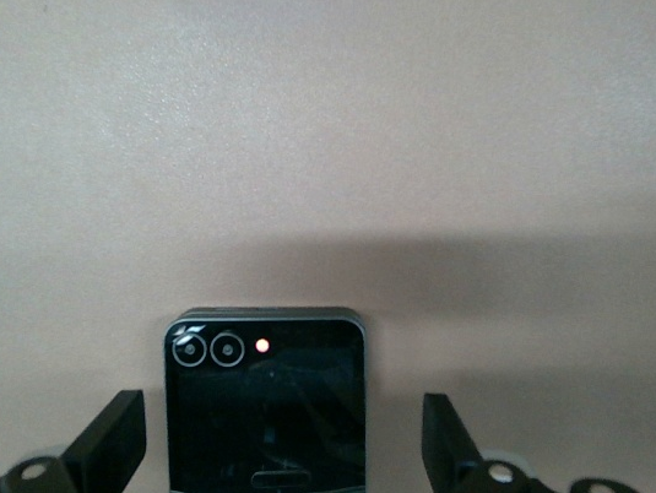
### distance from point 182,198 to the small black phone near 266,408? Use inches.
About 3.2 inches.

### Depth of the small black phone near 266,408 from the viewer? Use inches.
About 6.5 inches.

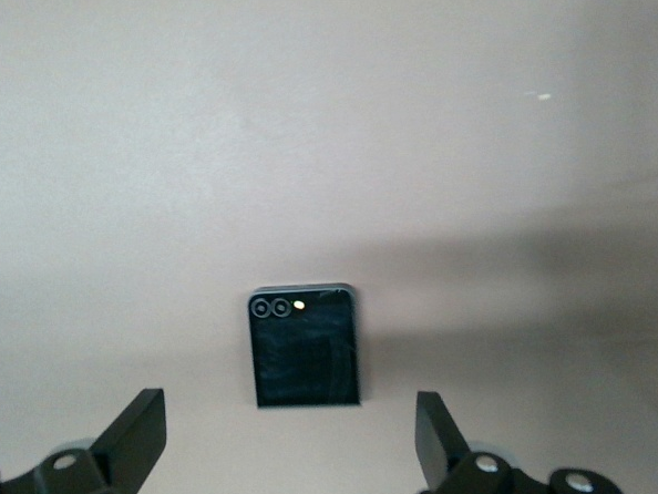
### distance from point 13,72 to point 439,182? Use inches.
About 11.9 inches.

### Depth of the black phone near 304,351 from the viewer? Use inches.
About 11.4 inches.

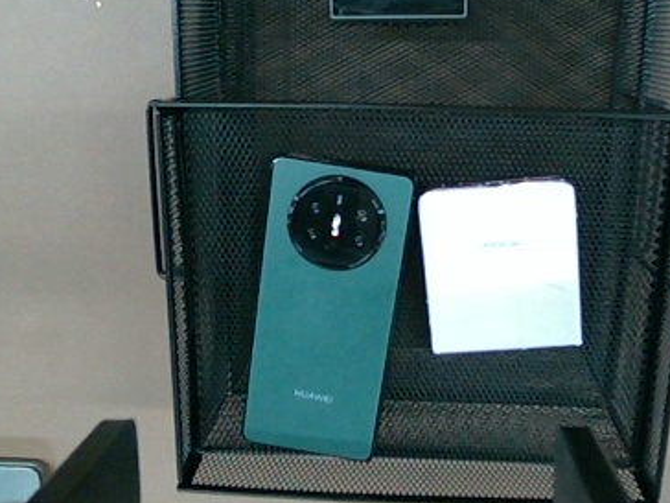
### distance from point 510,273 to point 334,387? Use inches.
About 4.3 inches.

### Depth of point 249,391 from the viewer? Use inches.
About 15.2 inches.

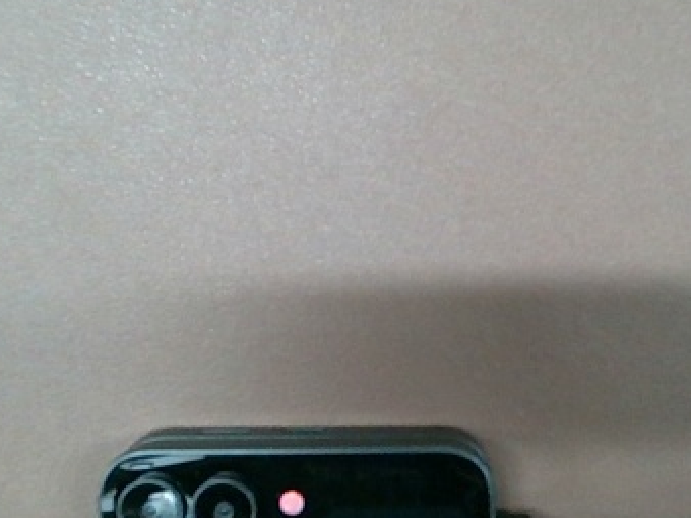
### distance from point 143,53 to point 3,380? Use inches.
About 2.8 inches.

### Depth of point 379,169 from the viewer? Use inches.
About 5.9 inches.

